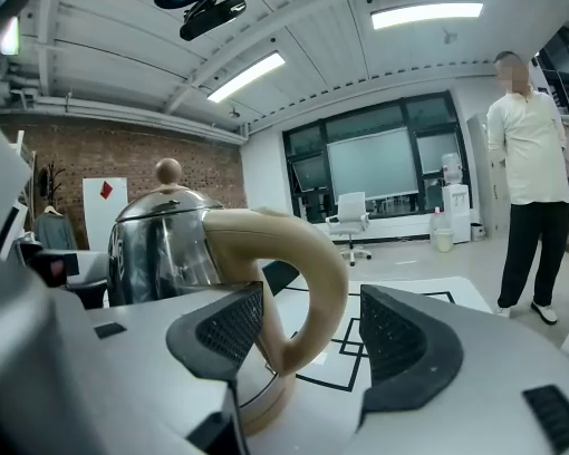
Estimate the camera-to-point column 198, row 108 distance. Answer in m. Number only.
2.50
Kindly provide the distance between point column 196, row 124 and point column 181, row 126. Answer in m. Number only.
0.27
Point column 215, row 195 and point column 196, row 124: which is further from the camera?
point column 215, row 195
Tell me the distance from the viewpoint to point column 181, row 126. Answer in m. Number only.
2.38
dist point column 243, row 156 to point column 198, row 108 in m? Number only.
1.59
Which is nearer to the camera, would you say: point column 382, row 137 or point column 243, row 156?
point column 382, row 137
